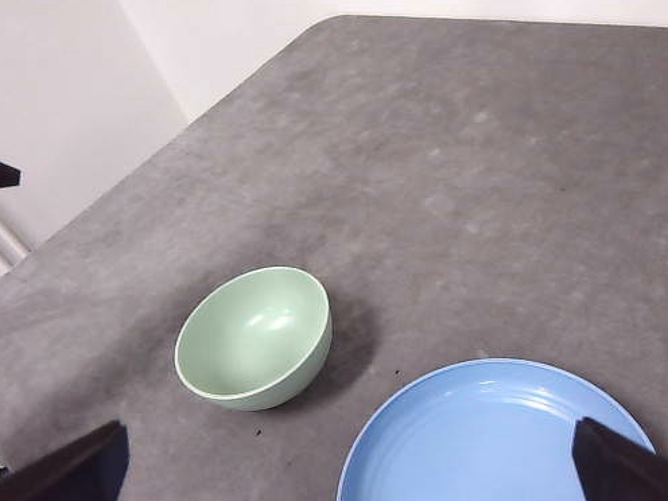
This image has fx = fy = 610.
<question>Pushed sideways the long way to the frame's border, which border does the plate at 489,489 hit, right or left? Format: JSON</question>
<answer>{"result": "left"}</answer>
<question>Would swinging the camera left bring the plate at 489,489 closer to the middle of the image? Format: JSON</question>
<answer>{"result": "no"}</answer>
